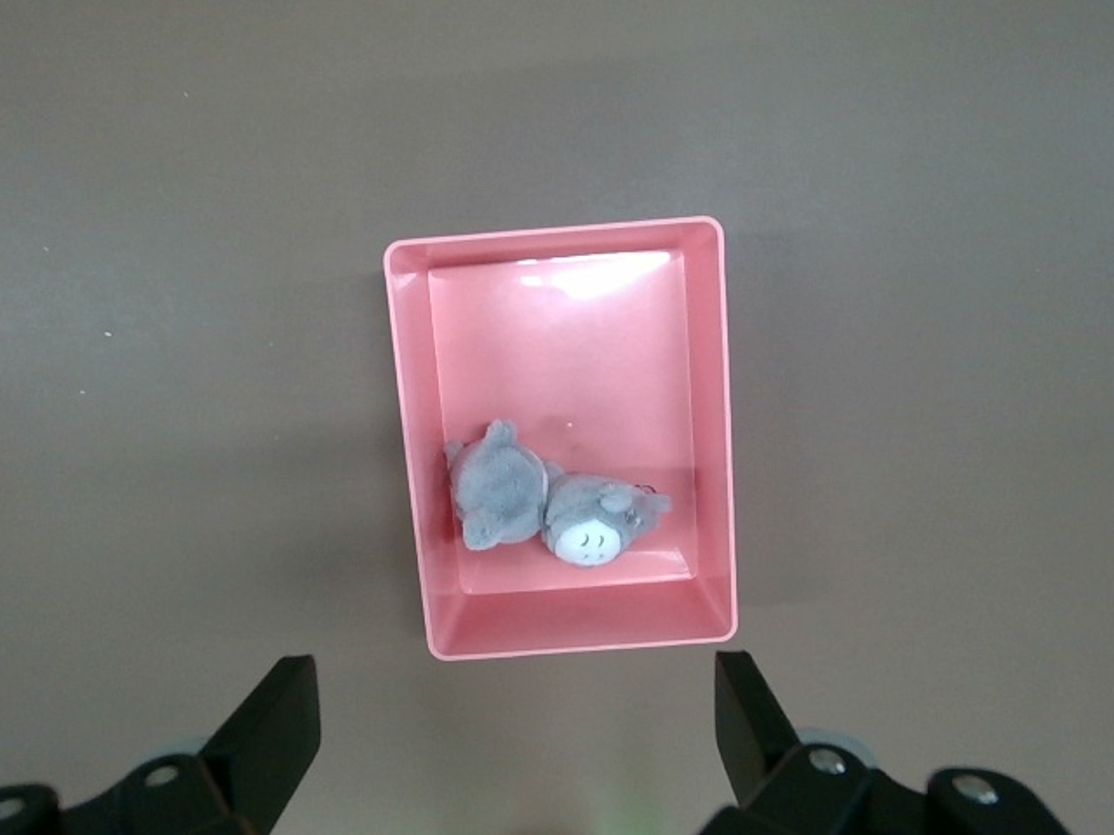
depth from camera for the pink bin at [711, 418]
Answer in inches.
Roughly 21.2 in
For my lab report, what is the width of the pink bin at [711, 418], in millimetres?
Roughly 245 mm
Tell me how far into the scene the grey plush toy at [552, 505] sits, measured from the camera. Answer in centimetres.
Roughly 55.0 cm
